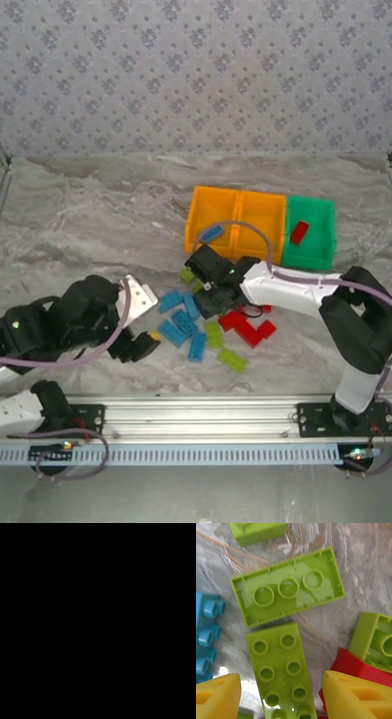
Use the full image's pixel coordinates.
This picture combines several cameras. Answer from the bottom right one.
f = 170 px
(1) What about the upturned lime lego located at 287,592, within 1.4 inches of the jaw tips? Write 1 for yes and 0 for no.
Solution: 0
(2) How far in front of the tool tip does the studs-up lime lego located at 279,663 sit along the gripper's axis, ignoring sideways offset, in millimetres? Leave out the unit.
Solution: 7
